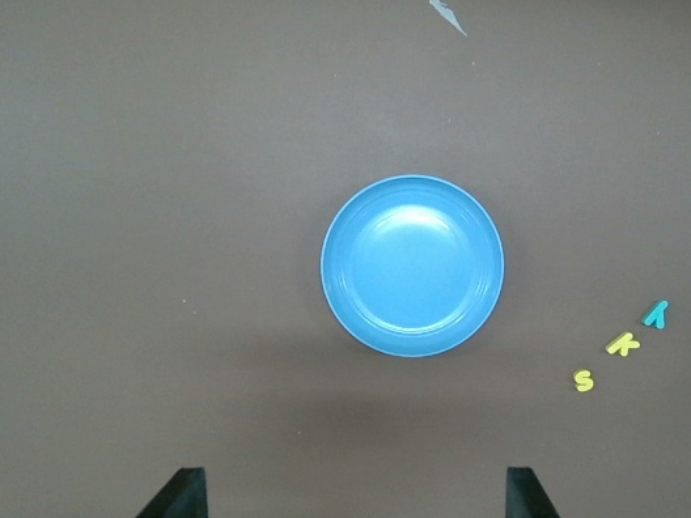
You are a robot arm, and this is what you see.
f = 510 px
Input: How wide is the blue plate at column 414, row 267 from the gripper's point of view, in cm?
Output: 19.5 centimetres
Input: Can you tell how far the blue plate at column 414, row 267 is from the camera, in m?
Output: 0.565 metres
